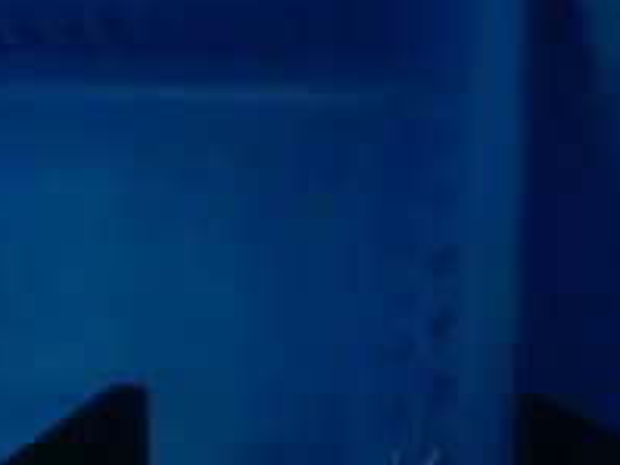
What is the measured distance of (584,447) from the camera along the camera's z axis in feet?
0.295

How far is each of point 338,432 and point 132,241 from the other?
45 millimetres

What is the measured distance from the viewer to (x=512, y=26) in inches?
4.02

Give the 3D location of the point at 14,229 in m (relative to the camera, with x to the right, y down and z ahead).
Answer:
(-0.050, 0.000, 0.167)

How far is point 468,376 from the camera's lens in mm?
97

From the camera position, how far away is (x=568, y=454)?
0.090 metres

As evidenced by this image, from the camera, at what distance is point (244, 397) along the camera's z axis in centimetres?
15.7

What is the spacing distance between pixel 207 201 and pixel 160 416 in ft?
0.116

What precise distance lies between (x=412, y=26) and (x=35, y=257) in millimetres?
72

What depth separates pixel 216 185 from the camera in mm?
164

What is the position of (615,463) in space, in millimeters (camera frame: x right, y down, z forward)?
(26, 20, 86)

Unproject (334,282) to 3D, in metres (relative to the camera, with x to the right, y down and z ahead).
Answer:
(0.004, 0.008, 0.159)

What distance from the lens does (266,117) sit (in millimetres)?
165

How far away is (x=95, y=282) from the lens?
0.536ft

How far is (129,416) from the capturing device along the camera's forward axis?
9.5 centimetres
